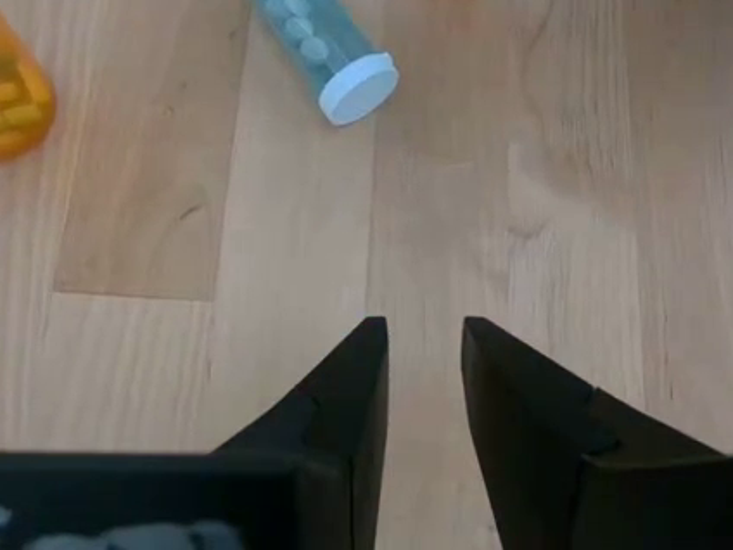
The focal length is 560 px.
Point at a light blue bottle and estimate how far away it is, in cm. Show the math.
Pixel: (350, 71)
Edges: (283, 45), (342, 6)
Size in the image = sqrt((342 - 283)^2 + (45 - 6)^2) = 71 px
Real size ≈ 2.3 cm
Distance = focal length * real size / size in the image = 560 * 2.3 / 71 = 18.1 cm
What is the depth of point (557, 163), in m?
0.197
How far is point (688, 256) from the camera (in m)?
0.195
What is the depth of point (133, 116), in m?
0.181
